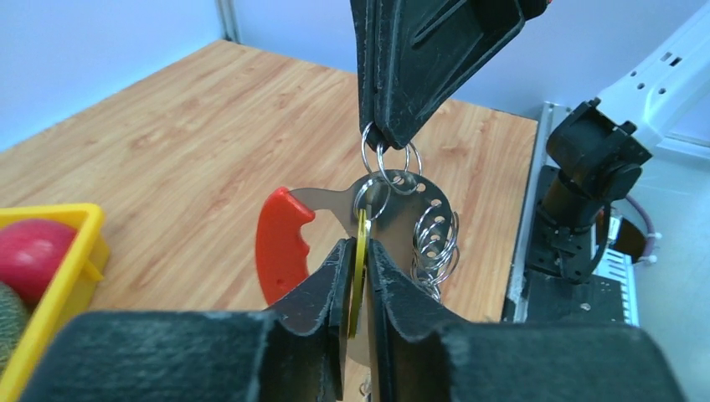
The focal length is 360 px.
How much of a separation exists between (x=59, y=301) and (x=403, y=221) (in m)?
0.32

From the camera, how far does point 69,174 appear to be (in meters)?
0.49

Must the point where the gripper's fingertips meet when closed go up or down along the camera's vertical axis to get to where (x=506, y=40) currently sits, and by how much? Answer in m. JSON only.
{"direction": "up", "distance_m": 0.083}

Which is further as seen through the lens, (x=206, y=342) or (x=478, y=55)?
(x=478, y=55)

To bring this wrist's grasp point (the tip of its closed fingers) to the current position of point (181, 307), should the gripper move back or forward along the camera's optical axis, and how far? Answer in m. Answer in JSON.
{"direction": "forward", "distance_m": 0.218}

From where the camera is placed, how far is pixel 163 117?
0.60m

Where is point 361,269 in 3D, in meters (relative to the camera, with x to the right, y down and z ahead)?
(0.000, 0.023, 0.129)

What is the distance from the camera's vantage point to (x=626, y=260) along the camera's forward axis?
0.43m

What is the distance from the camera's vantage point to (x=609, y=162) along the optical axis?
1.193 ft

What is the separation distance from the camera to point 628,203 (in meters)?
0.50

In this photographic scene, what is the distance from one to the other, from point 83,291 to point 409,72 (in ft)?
1.27

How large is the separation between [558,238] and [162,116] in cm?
62.2

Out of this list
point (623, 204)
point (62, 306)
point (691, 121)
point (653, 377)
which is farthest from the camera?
point (691, 121)

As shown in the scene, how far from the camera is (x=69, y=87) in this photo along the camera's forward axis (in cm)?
59.1

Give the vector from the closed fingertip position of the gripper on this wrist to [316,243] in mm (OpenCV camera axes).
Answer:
(-52, 28, 281)

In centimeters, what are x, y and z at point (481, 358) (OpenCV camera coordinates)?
(1.1, 1.4, 3.2)

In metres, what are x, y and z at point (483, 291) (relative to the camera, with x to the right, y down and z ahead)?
(0.133, 0.095, 0.394)

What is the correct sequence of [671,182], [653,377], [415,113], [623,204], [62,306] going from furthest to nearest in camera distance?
[671,182] > [623,204] > [62,306] > [415,113] > [653,377]

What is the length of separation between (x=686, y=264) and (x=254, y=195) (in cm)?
53.9

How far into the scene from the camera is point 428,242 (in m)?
0.15

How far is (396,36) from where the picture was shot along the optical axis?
0.12 metres

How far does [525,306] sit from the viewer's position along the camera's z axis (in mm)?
386

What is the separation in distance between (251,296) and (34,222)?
215 millimetres

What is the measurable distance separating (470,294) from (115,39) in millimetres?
722

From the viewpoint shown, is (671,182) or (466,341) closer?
(466,341)

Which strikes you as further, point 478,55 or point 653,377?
point 478,55

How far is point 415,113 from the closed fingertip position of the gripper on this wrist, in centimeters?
5.8
